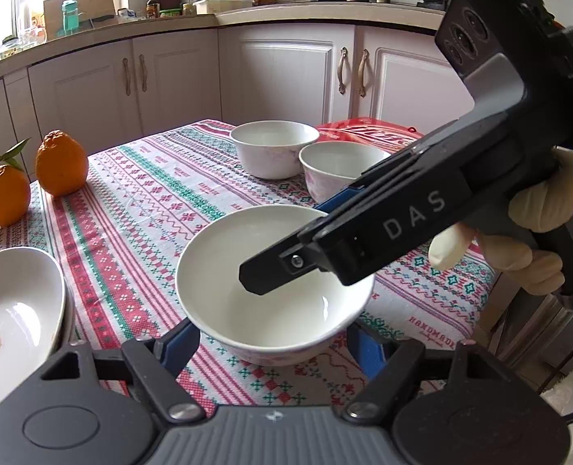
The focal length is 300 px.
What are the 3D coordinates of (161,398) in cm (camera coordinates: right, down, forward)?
(-2.9, 3.8, 5.9)

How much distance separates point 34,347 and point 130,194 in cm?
22.9

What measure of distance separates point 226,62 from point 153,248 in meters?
1.091

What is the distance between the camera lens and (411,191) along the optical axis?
86 mm

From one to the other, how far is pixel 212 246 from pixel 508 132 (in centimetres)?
15.9

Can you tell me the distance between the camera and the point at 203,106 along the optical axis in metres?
1.157

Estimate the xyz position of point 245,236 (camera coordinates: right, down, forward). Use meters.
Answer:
(-0.026, 0.002, 0.188)

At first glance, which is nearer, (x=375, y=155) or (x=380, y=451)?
(x=380, y=451)

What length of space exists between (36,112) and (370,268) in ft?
3.493

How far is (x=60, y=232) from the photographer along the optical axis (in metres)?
0.273

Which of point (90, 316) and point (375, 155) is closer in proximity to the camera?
point (90, 316)

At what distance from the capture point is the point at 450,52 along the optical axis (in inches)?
5.25

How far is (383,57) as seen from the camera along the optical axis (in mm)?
692

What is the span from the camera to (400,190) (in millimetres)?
87

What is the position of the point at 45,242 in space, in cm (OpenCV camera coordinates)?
(-26.7, 0.6, 26.0)

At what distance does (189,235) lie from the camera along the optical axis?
277mm

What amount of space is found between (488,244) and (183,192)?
12.42 inches

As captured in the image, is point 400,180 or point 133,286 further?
point 133,286

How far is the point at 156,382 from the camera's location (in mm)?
66

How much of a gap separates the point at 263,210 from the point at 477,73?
0.150 m

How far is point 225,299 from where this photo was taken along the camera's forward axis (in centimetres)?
16.8

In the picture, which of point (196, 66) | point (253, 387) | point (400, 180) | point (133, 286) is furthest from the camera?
point (196, 66)

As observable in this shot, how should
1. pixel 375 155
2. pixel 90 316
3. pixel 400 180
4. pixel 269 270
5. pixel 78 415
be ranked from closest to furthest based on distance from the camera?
pixel 78 415 < pixel 400 180 < pixel 269 270 < pixel 90 316 < pixel 375 155
